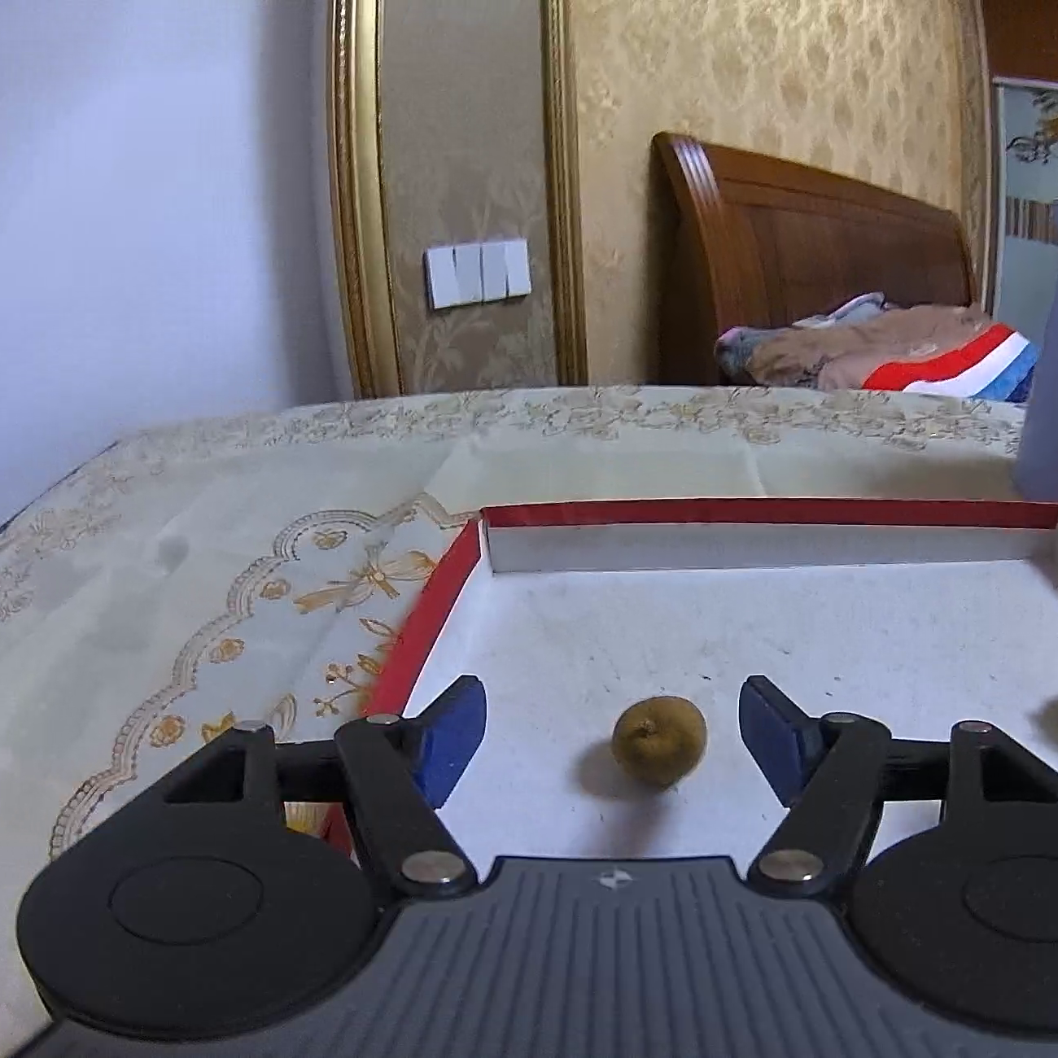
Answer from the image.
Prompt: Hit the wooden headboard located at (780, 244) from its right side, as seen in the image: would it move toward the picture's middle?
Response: yes

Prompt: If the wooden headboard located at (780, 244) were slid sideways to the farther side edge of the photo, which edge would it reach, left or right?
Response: left

